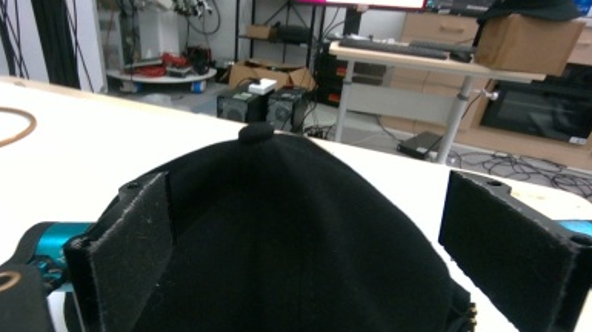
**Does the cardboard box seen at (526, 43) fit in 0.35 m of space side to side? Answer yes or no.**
Yes.

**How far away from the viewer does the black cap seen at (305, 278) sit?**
0.115 m.

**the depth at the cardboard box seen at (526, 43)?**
1.179 m.

